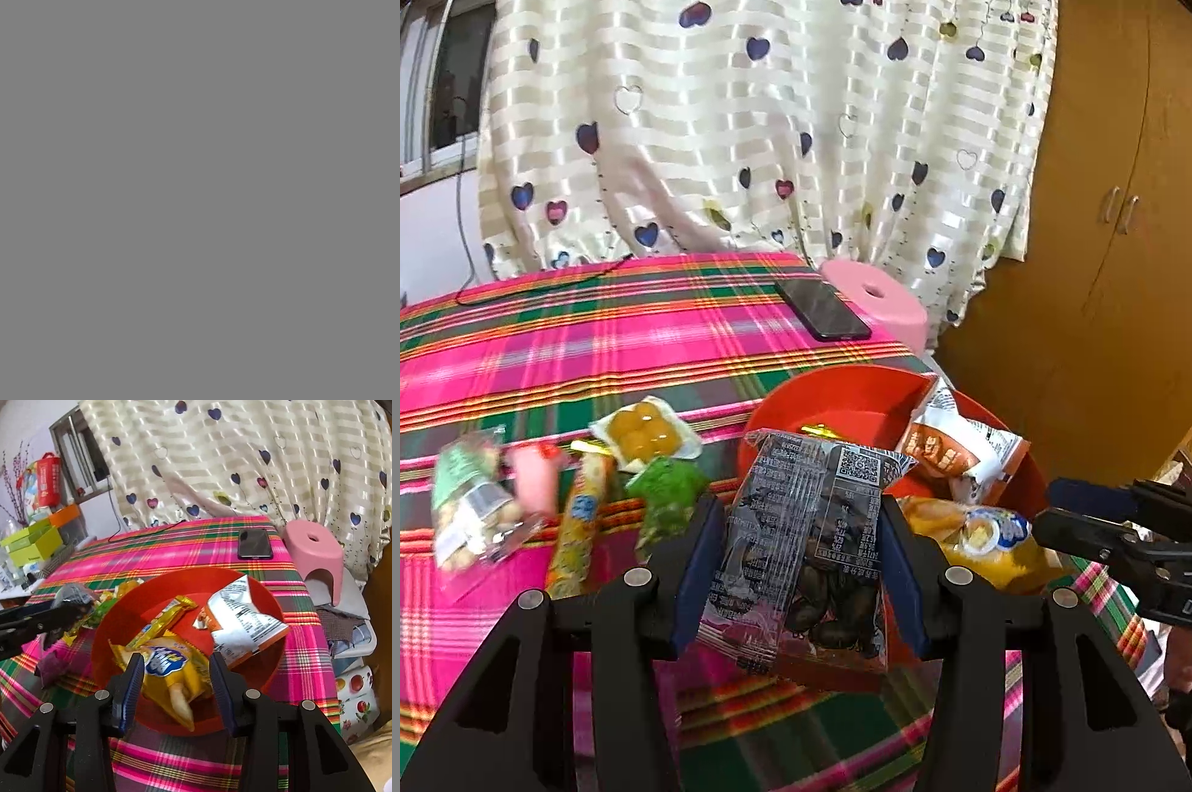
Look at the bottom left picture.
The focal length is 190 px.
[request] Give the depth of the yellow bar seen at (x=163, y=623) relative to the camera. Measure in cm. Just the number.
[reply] 23.9
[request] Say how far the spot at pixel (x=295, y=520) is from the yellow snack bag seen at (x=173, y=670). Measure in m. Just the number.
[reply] 0.723
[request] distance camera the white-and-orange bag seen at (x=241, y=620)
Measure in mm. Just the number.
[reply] 174
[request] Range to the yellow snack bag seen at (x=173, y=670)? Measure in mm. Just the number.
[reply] 130
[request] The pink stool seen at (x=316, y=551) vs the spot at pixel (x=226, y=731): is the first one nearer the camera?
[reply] no
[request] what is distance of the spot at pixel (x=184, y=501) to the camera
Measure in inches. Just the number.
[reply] 26.3
